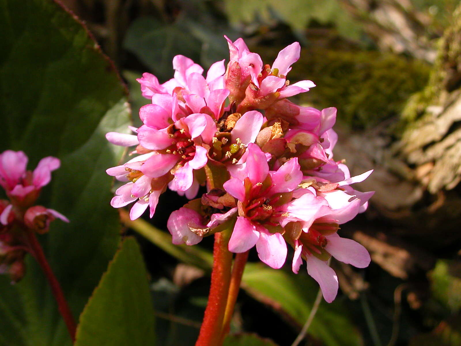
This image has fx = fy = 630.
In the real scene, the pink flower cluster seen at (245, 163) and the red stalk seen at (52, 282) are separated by 84 millimeters, point to point.
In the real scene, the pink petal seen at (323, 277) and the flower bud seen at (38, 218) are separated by 98 millimeters, point to point.
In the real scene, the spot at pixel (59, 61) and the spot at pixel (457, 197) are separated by 194 millimeters, point to point.
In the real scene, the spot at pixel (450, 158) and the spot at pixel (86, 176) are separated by 172 millimeters, point to point.
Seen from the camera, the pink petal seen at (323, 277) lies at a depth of 176 millimeters.
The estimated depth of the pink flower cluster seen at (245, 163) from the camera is 177 millimeters.
